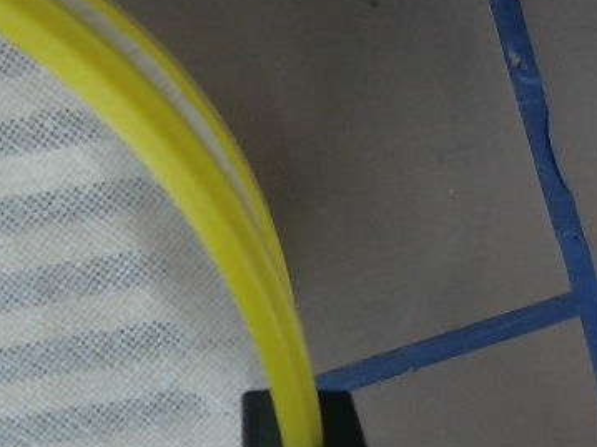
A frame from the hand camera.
The scene depth at pixel [283, 306] is 5.4in.
Of pixel [4, 85] and pixel [532, 52], nearest the camera position is pixel [4, 85].
Checking pixel [288, 186] against pixel [98, 57], the one with less depth is pixel [98, 57].
The depth of pixel [384, 171] is 10.6in.
The distance from pixel [98, 57] to pixel [4, 85] is 1.6in.
distance from pixel [532, 52] to pixel [288, 186] is roughly 3.7in
Along the camera's viewing axis, pixel [511, 140] is 10.7in out.
